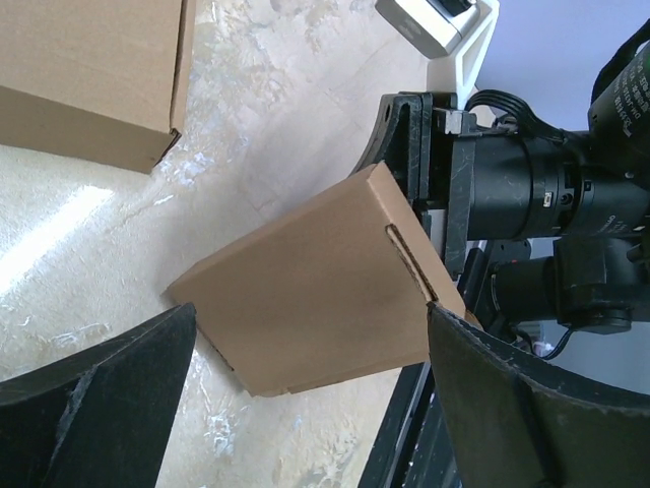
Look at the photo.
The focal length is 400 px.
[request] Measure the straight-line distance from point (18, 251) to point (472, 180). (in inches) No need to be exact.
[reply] About 9 inches apart.
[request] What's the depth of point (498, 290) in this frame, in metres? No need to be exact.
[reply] It's about 0.41 metres away.
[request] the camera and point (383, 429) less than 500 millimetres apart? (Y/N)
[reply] Y.
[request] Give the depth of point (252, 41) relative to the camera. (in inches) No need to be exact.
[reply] 12 inches.
